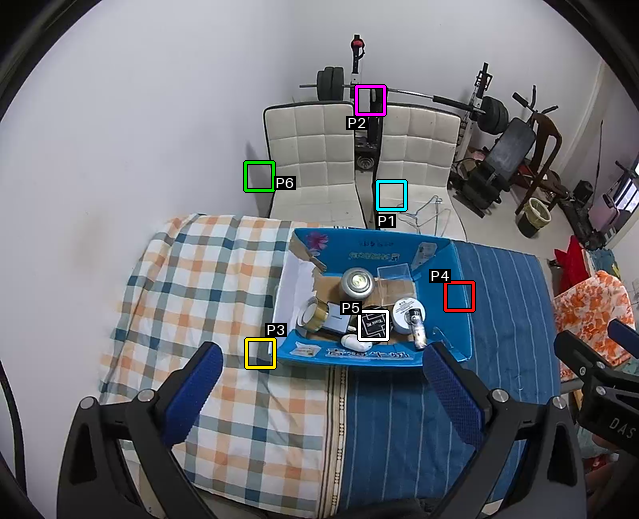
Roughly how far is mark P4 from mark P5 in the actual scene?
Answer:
0.181 m
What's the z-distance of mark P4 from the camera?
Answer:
0.410 m
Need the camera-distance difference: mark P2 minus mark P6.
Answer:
0.267 m
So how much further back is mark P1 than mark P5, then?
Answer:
0.651 m
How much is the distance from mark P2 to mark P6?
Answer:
1.143 m
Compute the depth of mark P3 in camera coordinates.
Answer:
0.475 m
